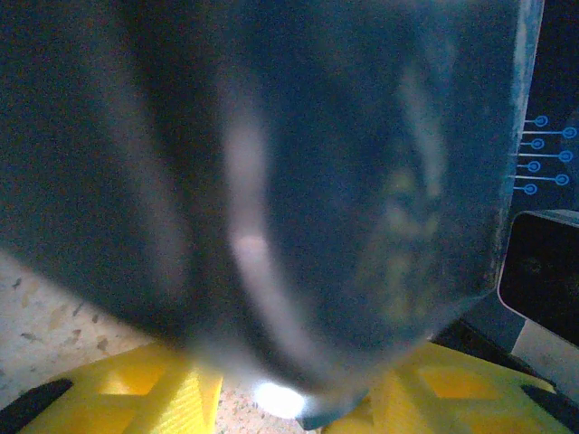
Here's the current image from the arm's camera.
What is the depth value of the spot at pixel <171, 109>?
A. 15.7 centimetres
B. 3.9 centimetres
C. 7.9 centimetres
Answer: C.
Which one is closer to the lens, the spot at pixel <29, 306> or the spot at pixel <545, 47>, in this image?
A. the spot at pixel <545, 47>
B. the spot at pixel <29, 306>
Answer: B.
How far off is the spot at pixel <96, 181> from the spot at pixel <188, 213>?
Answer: 2.1 centimetres
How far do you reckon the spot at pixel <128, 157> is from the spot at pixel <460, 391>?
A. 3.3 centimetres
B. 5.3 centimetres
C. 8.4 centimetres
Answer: C.
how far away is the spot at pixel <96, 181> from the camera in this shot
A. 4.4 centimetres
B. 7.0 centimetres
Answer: B.
